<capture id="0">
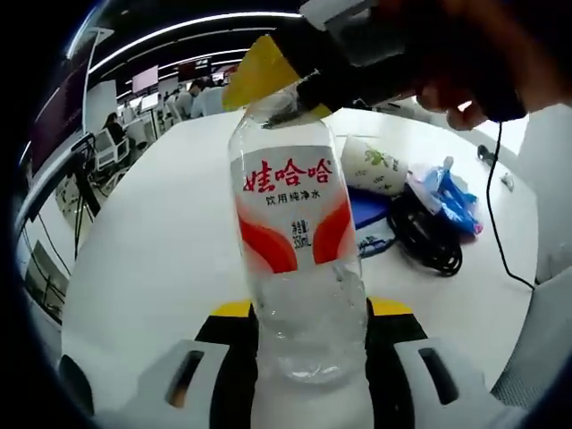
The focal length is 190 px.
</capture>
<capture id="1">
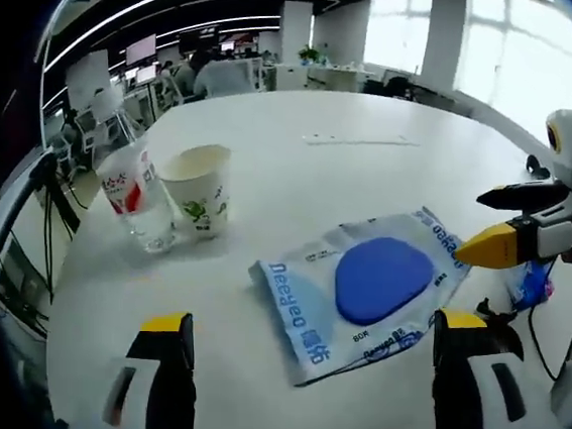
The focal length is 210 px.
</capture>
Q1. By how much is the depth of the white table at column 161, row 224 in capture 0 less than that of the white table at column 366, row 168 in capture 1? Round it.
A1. 0.14 m

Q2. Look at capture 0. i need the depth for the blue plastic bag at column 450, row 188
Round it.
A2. 0.20 m

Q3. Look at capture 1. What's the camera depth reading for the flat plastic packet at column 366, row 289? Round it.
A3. 0.16 m

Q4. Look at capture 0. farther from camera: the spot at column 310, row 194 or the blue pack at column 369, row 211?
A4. The blue pack at column 369, row 211

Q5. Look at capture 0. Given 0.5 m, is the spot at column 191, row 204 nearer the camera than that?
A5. Yep

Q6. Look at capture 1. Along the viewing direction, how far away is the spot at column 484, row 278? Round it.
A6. 0.17 m

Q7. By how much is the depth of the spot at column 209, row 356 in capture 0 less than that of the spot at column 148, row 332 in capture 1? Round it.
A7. 0.02 m

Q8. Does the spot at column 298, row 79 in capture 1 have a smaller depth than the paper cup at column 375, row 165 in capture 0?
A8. Nope

